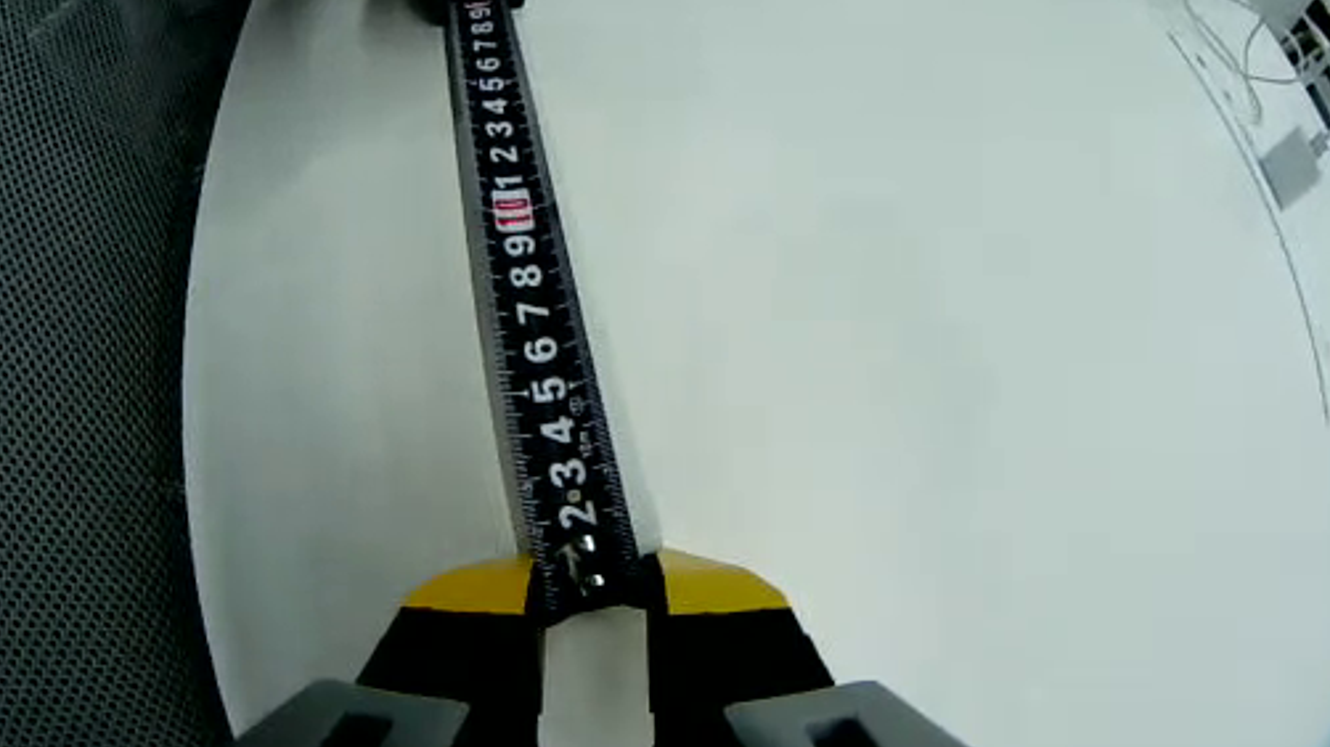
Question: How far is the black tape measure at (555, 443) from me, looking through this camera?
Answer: 12.2 cm

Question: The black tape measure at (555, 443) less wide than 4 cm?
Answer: yes

